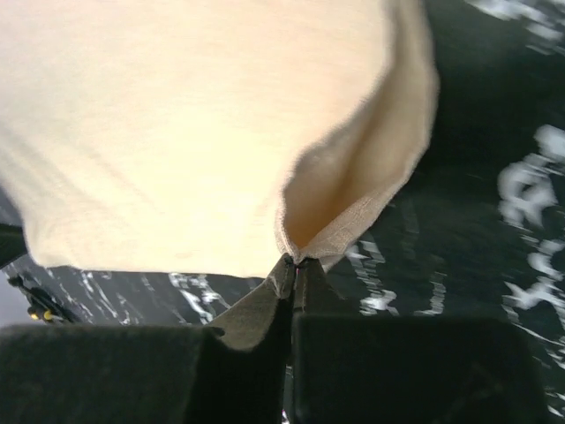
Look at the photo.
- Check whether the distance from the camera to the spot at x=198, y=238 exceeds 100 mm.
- Yes.
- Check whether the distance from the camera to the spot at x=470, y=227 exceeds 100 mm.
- Yes.
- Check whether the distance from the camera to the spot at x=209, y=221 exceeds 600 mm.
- No.
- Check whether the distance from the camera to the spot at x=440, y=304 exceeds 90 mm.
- Yes.
